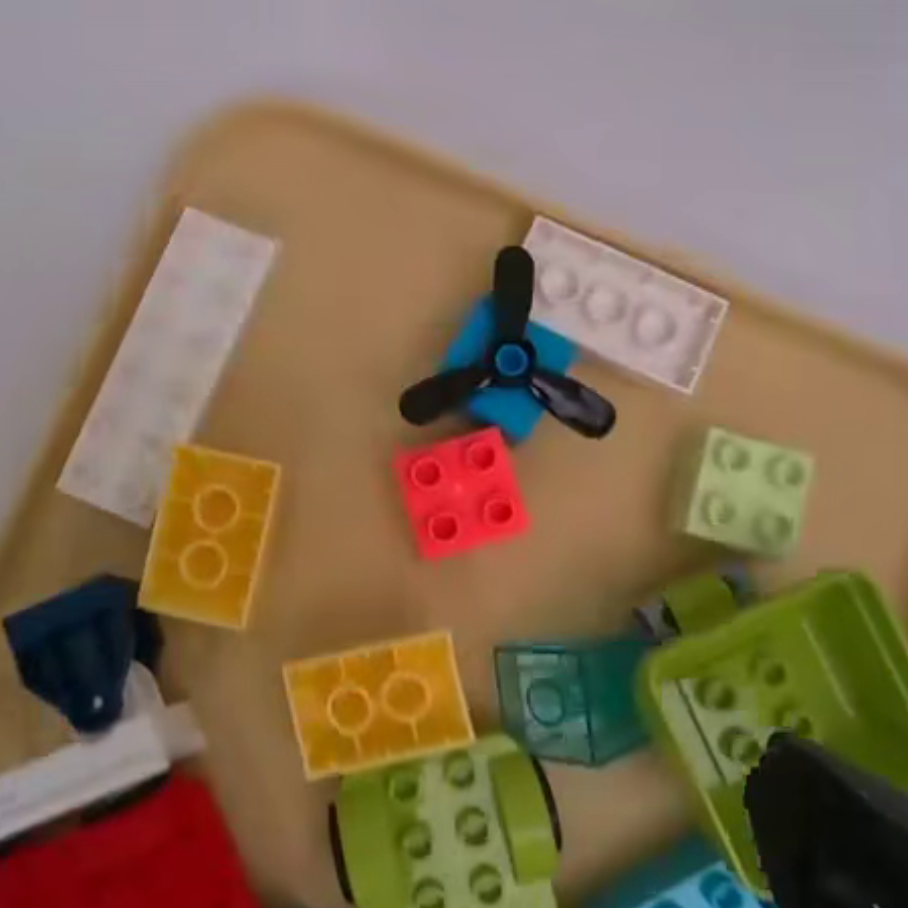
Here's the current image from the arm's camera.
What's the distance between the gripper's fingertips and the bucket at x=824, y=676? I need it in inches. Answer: 7.1 in
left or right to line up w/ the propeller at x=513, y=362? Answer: Right
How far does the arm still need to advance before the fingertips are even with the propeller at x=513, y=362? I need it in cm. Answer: 14.8 cm
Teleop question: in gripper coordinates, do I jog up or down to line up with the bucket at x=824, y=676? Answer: Down
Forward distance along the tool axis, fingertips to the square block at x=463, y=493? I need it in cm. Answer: 13.4 cm
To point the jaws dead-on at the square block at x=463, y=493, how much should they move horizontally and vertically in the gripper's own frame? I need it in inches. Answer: Right by 1.2 in / down by 1.1 in
